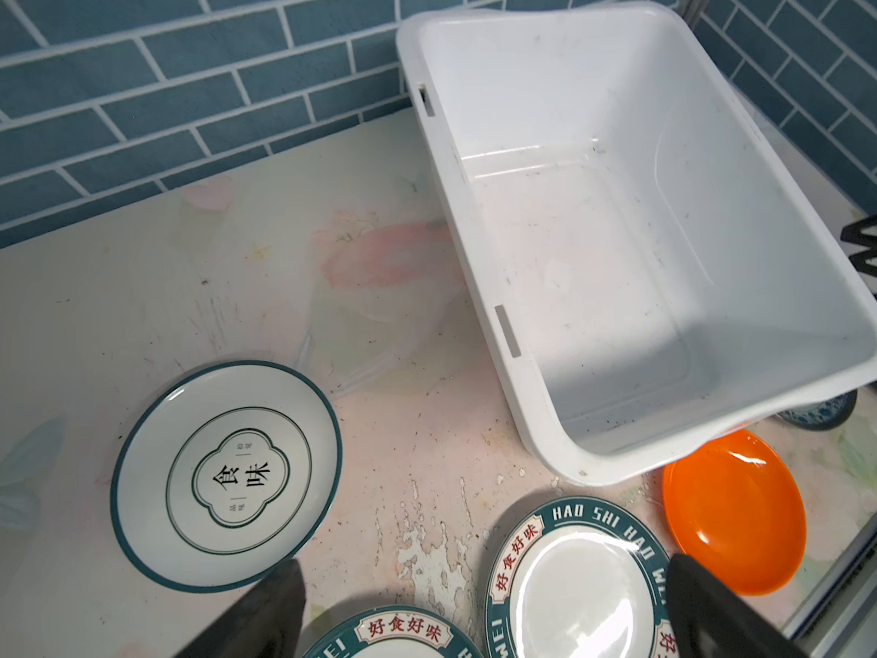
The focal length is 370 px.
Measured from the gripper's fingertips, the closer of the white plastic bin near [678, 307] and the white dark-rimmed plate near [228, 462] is the white dark-rimmed plate.
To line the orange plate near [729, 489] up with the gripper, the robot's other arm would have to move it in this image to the left.
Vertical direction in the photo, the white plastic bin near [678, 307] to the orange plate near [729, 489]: down.
